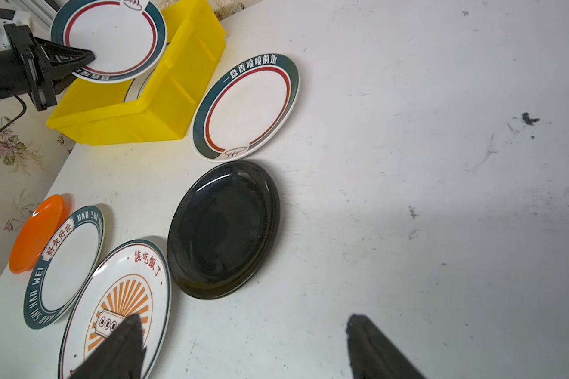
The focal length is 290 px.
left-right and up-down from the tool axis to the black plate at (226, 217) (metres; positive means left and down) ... 0.015, 0.118
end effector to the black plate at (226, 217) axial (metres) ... 0.216
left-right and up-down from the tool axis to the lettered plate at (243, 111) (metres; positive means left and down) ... -0.007, 0.038
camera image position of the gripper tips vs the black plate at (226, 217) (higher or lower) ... lower
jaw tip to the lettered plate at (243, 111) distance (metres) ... 0.347
